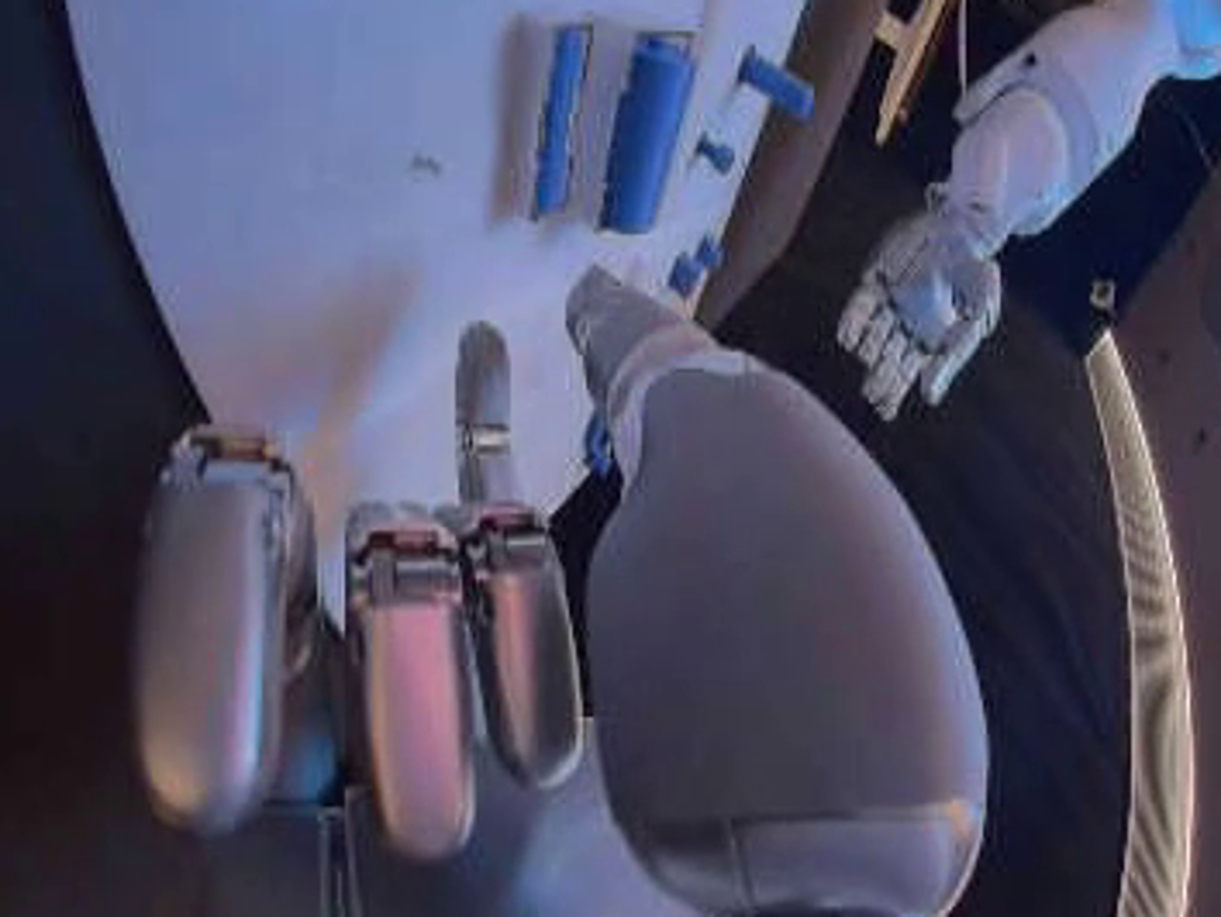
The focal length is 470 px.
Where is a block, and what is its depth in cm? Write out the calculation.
Location: (650, 132)
Endpoints: (620, 233), (669, 39)
Apparent size = √((669 - 620)² + (233 - 39)²) = 200 px
Real size ≈ 6.6 cm
Distance from the camera = focal length · real size / apparent size = 470 · 6.6 / 200 = 15.5 cm
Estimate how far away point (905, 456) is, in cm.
104.7
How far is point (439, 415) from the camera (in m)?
0.199
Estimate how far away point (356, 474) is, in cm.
17.2
